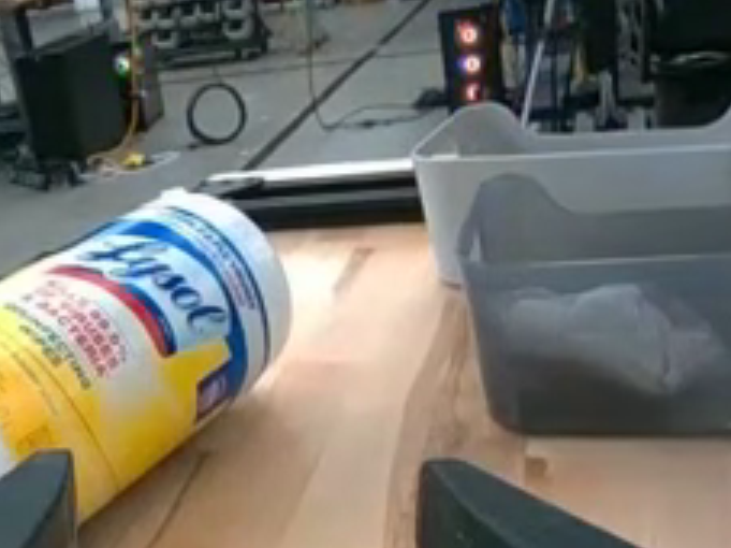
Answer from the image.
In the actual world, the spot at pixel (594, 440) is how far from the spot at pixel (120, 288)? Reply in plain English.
Straight-line distance, the spot at pixel (594, 440) to the spot at pixel (120, 288): 221 millimetres.
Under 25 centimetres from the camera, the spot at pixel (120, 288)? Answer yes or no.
No
